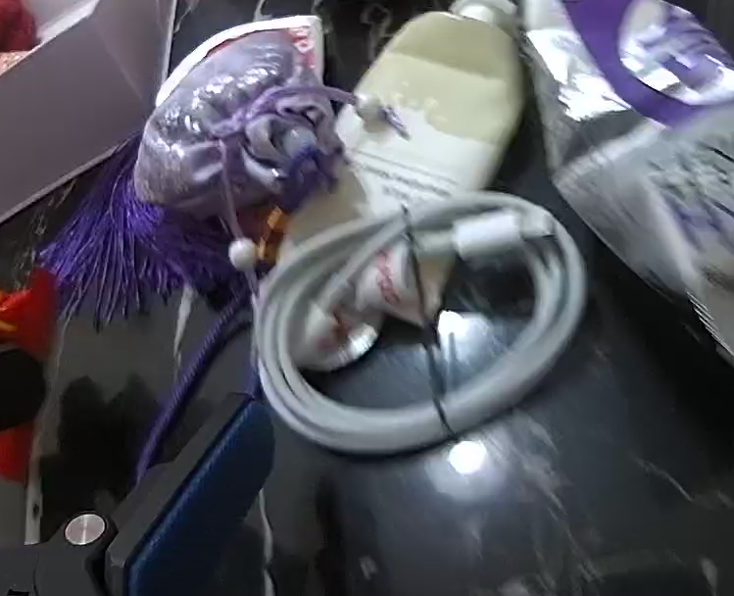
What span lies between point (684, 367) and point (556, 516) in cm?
4.3

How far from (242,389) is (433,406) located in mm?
51

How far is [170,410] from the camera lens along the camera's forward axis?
156mm

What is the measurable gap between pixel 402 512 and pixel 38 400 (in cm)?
9.1

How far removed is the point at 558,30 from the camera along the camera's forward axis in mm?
124

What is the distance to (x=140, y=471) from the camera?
15.0 cm

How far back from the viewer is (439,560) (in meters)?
0.12

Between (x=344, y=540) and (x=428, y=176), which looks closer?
(x=344, y=540)

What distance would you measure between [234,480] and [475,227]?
73 millimetres

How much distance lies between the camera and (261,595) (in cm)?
12.4

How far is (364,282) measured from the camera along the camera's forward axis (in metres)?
0.14

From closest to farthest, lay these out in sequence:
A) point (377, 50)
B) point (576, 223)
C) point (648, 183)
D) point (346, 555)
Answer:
point (648, 183) → point (346, 555) → point (576, 223) → point (377, 50)

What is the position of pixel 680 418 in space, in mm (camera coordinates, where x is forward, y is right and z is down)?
(112, 63, 27)

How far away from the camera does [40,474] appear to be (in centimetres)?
16.3

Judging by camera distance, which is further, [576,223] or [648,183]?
[576,223]

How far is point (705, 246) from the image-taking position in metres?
0.08

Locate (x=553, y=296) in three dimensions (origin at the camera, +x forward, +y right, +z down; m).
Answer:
(0.125, 0.040, 0.000)

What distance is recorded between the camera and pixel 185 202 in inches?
6.31

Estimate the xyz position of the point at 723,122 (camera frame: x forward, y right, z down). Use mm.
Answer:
(91, 63, -31)

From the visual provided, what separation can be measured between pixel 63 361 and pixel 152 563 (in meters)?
0.13

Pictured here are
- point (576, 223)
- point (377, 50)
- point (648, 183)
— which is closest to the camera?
point (648, 183)

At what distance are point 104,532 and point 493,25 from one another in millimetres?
157

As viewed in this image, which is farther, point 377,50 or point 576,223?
point 377,50
